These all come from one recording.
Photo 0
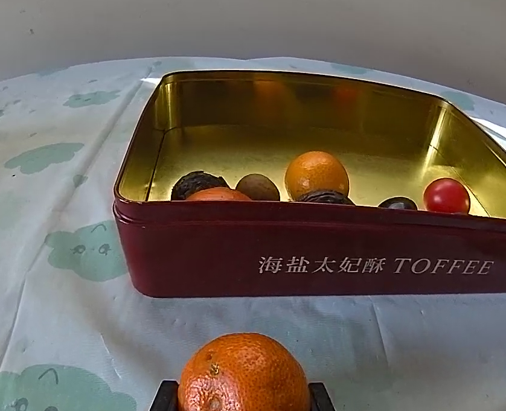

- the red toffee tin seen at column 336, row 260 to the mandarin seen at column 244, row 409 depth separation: 0.068m
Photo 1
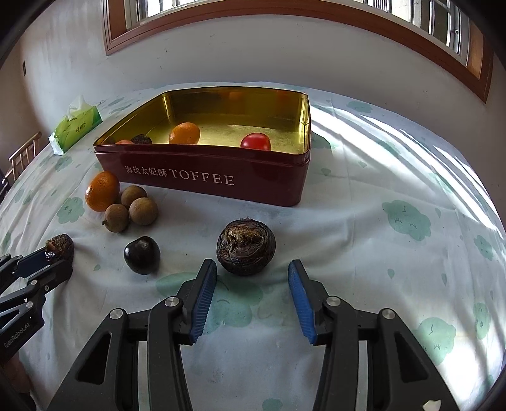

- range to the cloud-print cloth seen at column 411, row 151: 0.240m
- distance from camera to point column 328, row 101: 0.345m
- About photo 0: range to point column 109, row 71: 0.433m
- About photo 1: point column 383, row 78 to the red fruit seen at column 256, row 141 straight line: 0.537m
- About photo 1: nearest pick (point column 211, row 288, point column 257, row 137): point column 211, row 288
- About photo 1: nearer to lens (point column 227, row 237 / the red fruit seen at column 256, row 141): point column 227, row 237
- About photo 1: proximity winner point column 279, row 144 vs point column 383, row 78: point column 279, row 144
